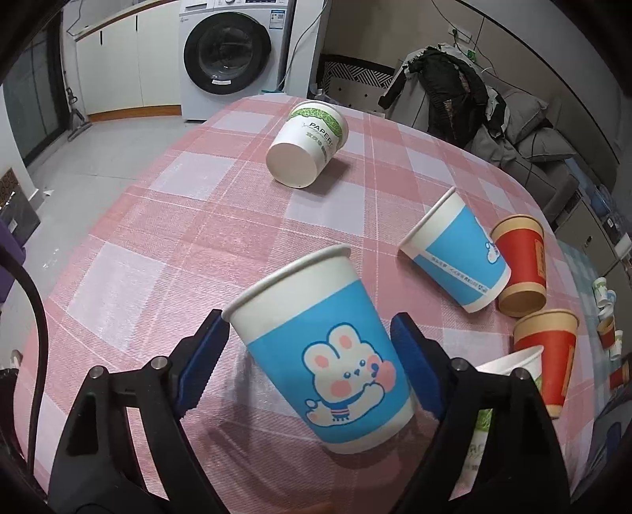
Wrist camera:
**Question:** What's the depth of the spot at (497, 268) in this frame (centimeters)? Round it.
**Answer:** 16 centimeters.

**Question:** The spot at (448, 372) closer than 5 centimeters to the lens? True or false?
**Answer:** False.

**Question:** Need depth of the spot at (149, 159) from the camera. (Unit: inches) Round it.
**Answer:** 48 inches.

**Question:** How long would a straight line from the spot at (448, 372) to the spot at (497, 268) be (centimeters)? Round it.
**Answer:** 14 centimeters.

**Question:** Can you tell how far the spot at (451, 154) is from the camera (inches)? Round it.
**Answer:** 17 inches.

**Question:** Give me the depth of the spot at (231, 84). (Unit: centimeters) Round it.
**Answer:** 123 centimeters.

